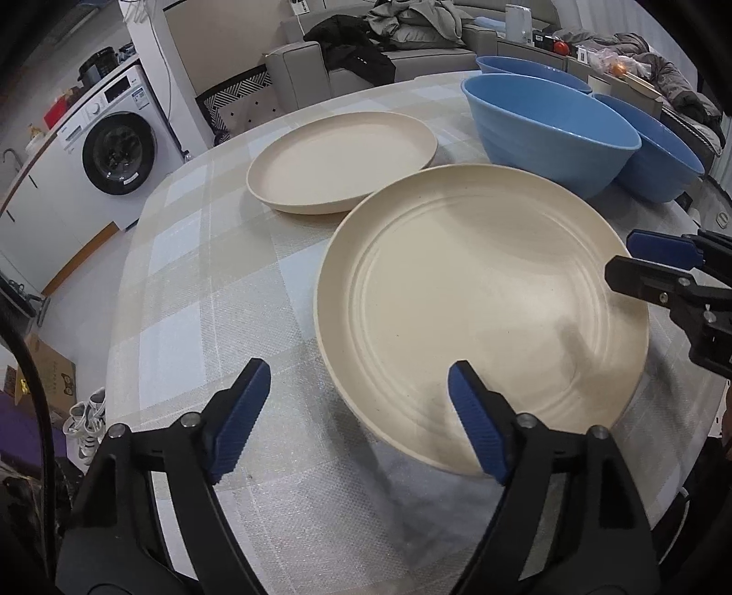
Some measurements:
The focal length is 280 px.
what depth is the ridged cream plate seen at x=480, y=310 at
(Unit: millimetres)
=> approximately 177 mm
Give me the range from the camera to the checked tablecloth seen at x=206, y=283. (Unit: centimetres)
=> approximately 25.8 cm
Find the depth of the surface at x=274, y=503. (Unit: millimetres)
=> approximately 134 mm
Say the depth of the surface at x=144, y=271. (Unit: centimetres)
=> approximately 30.3 cm
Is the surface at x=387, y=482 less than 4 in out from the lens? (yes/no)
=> no
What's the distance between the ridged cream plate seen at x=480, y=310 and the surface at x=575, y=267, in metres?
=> approximately 0.095 m
